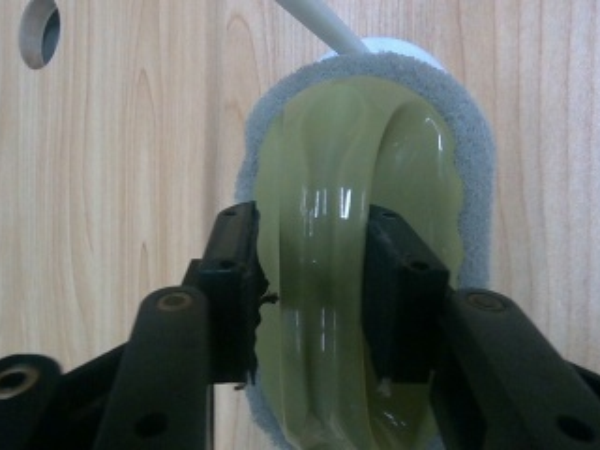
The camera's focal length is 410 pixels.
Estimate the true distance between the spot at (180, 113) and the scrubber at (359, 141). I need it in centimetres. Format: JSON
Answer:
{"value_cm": 14.3}
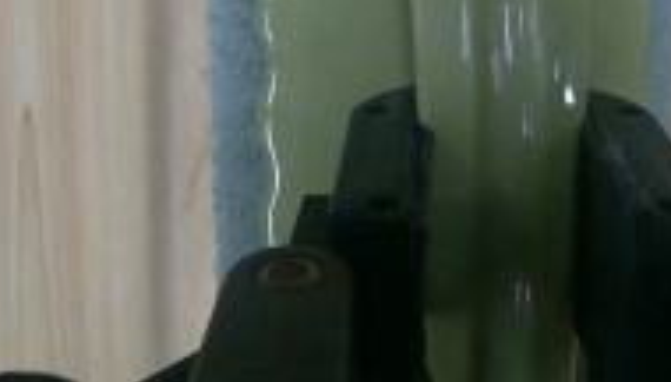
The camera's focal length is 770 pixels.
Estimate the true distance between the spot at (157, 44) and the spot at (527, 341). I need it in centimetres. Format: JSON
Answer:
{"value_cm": 14.8}
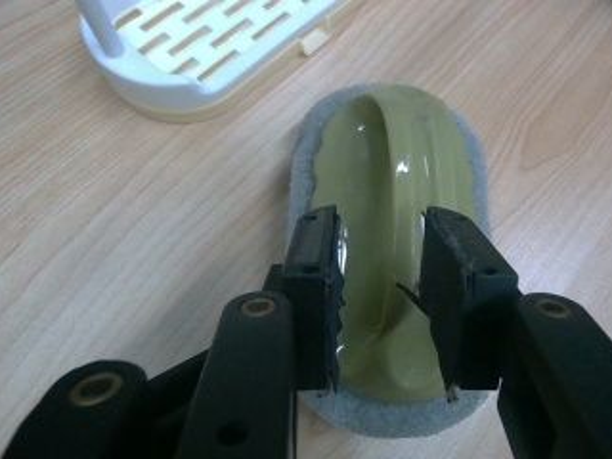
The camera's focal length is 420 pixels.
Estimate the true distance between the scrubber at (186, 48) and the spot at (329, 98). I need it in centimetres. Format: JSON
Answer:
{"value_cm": 6.8}
